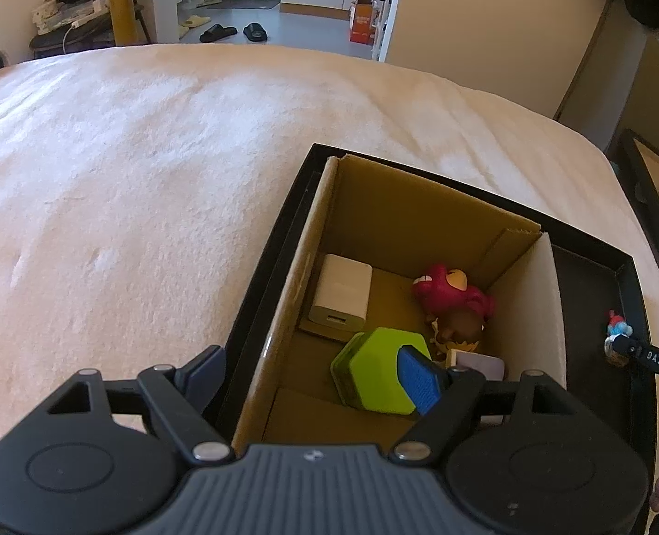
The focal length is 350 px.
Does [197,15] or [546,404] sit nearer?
[546,404]

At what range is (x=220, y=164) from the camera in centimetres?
33.5

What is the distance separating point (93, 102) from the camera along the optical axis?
410mm

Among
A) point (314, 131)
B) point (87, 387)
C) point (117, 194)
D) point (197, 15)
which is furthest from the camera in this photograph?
point (197, 15)

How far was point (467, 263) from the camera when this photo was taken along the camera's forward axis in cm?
24.2

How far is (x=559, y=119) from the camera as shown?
4.413 feet

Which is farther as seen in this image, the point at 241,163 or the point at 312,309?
the point at 241,163

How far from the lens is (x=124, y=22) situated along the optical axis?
68.1 cm

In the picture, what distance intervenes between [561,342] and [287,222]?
21.8cm

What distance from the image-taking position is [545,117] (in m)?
0.55

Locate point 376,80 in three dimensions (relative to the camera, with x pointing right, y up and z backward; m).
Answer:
(0.081, 0.313, -0.512)

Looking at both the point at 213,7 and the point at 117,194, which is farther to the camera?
the point at 213,7

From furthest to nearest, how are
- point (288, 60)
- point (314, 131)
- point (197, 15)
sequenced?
point (197, 15)
point (288, 60)
point (314, 131)

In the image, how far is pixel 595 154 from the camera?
20.12 inches

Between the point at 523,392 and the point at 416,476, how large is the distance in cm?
4.7

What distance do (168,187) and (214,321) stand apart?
0.524ft

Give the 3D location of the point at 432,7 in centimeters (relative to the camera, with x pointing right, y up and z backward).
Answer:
(44.5, 107.8, -108.3)

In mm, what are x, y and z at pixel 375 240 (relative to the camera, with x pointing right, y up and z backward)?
(33, 19, -247)

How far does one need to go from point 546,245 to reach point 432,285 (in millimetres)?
86

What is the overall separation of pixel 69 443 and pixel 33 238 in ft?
1.07

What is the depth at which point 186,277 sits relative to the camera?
25.1cm

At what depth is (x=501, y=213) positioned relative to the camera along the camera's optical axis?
0.663 feet

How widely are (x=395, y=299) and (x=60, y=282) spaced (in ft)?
0.93
